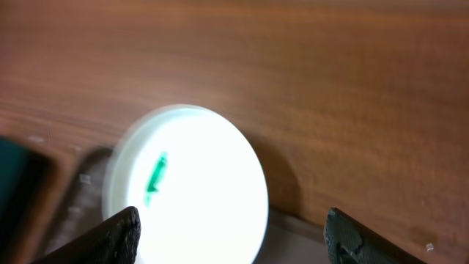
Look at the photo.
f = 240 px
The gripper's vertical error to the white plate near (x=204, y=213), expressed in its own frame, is 5.0 inches down.
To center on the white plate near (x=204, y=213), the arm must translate left.
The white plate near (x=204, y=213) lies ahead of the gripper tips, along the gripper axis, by 5.4 inches.
